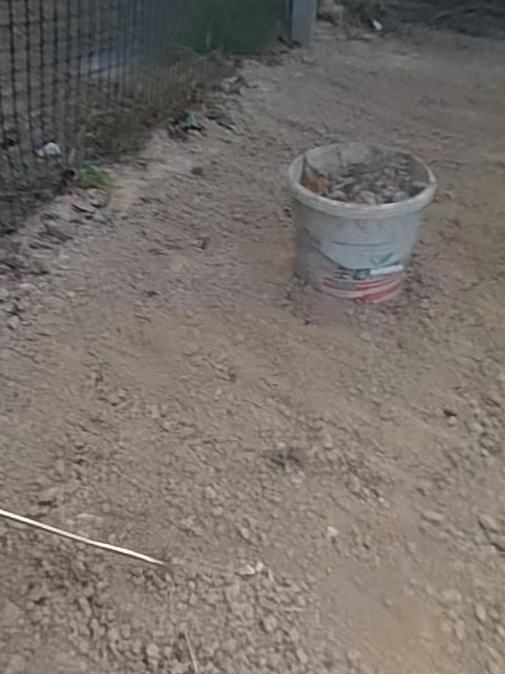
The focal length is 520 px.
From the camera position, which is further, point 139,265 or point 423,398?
point 139,265

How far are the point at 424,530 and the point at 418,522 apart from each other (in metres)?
0.012

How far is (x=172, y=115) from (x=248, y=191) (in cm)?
45.9

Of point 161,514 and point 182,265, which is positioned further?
point 182,265

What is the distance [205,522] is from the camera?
2.188 ft

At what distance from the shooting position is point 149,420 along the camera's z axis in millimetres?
784

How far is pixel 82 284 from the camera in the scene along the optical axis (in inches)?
40.13

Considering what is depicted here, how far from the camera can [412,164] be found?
94.4cm

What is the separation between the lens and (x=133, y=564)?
599 mm

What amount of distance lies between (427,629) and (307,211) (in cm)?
64.7

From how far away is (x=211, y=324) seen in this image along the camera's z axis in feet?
3.155

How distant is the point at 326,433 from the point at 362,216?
364 mm

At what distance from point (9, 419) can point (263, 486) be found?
39.5 centimetres

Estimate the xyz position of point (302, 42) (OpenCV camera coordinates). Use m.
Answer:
(0.237, -1.386, 2.453)

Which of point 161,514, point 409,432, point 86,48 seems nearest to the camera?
point 161,514

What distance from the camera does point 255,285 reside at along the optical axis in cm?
107.6

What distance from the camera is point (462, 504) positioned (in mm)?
681

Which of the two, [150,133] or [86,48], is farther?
[150,133]

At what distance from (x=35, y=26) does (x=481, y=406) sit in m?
1.030

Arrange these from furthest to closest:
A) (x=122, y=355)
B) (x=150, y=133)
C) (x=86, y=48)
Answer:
(x=150, y=133)
(x=86, y=48)
(x=122, y=355)

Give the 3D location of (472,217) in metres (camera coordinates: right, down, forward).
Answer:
(0.545, -0.296, 1.290)

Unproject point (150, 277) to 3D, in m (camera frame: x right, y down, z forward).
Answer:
(-0.206, -0.120, 1.052)

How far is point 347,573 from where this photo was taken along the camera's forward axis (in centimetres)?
62.4
